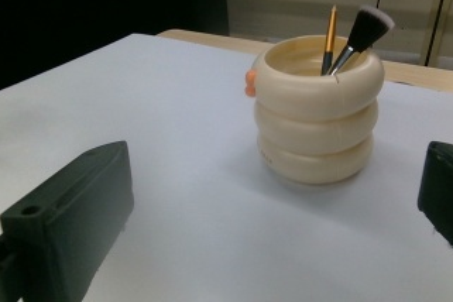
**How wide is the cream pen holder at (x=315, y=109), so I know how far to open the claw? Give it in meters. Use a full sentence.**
Width-wise, the cream pen holder at (x=315, y=109) comes in at 0.092 m.

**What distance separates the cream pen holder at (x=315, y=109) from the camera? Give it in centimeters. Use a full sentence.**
The cream pen holder at (x=315, y=109) sits 20.9 cm from the camera.

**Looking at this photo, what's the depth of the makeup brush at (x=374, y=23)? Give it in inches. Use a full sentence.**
Looking through the camera, the makeup brush at (x=374, y=23) is about 8.5 in away.

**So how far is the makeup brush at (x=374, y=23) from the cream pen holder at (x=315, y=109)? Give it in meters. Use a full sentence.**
Taking depth into account, the makeup brush at (x=374, y=23) and the cream pen holder at (x=315, y=109) are 0.077 m apart.

